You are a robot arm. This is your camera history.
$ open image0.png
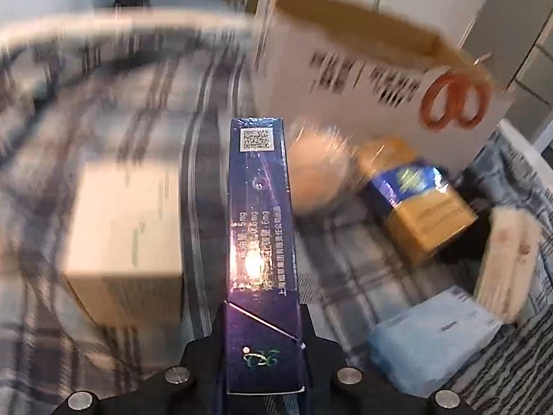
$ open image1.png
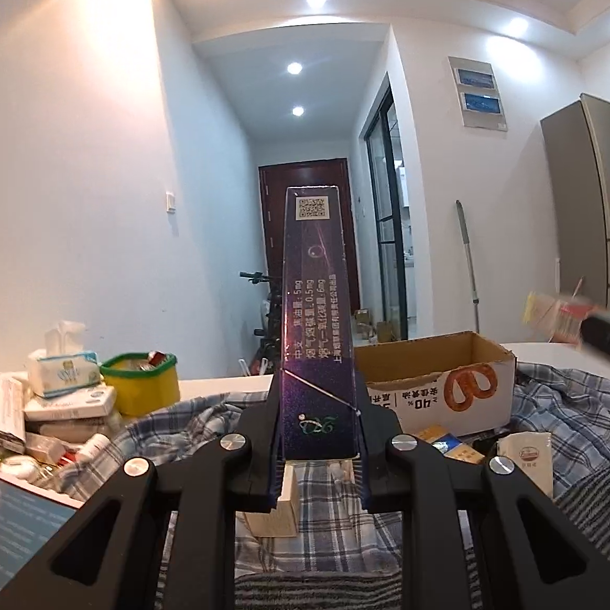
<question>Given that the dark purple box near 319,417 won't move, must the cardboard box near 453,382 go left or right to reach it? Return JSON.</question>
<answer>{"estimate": "left"}</answer>
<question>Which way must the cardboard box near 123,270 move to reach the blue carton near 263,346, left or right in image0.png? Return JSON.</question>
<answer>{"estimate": "right"}</answer>
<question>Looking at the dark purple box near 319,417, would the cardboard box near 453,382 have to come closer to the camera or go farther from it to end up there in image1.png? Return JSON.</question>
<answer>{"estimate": "closer"}</answer>
